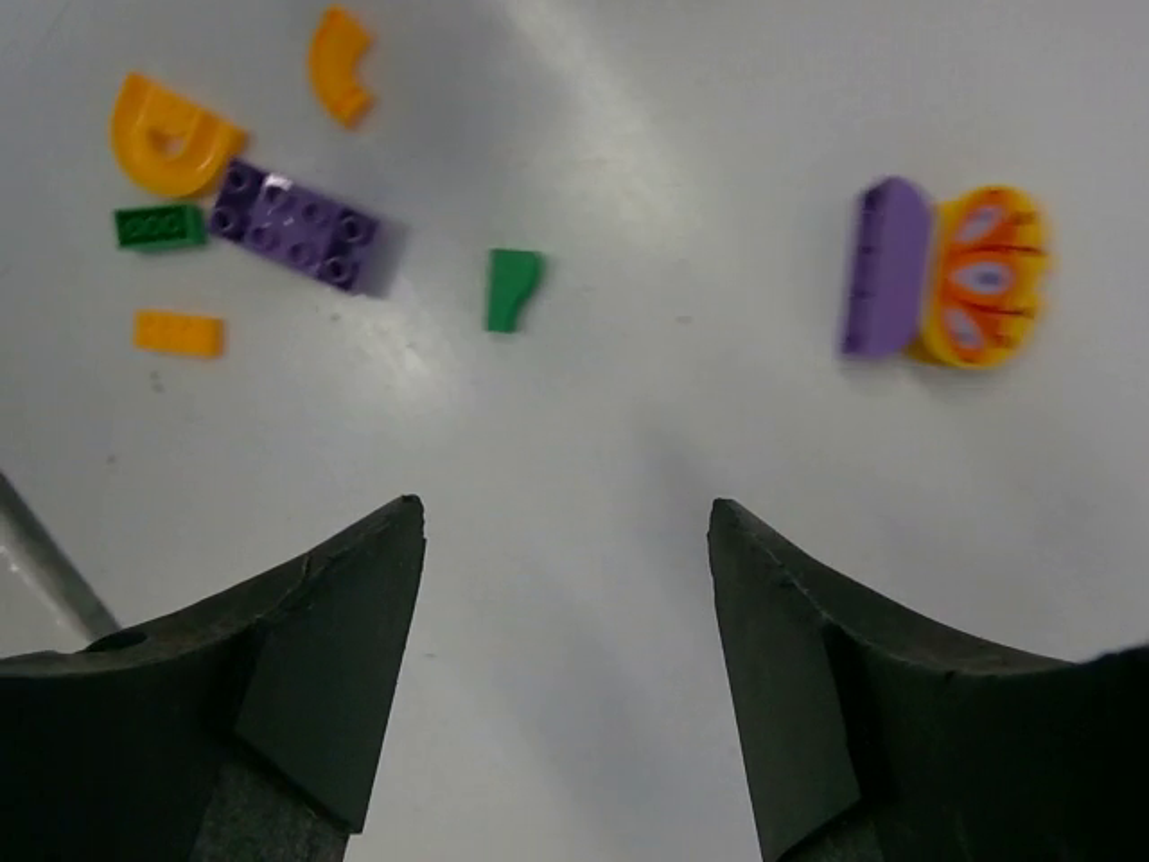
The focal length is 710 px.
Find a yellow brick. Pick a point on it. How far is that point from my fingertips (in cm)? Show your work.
Where the fingertips would meet: pixel (563, 515), depth ≈ 14.9 cm
Yellow brick: pixel (162, 331), depth ≈ 28.7 cm
Ahead = object depth − fingertip depth = 28.7 − 14.9 = 13.8 cm
Right of the fingertips ≈ -16.9 cm
Down from the fingertips ≈ -5.8 cm
Straight-line distance = √(ahead² + right² + down²) = √(13.8² + (-16.9)² + (-5.8)²) = 22.6 cm
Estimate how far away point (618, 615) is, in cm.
29.8
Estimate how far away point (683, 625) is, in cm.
29.7
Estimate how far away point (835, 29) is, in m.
0.26
